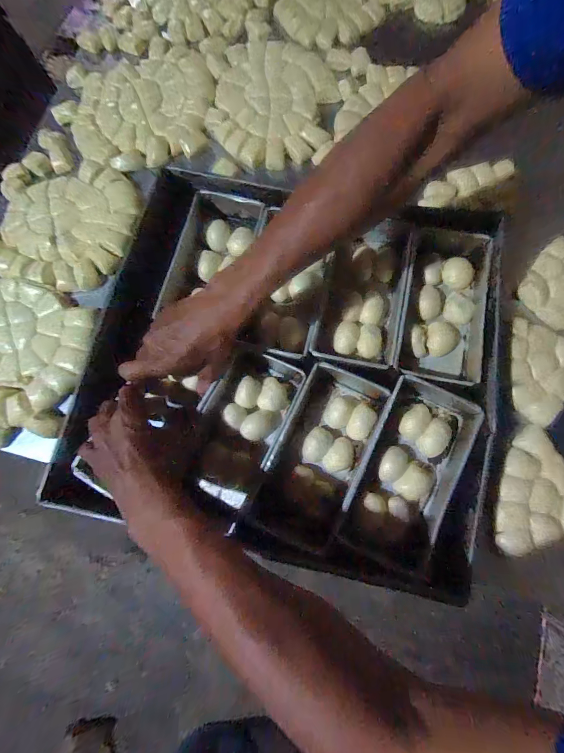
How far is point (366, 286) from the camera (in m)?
0.42
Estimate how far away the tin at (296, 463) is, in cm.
41.8
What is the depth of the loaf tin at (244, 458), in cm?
41.5
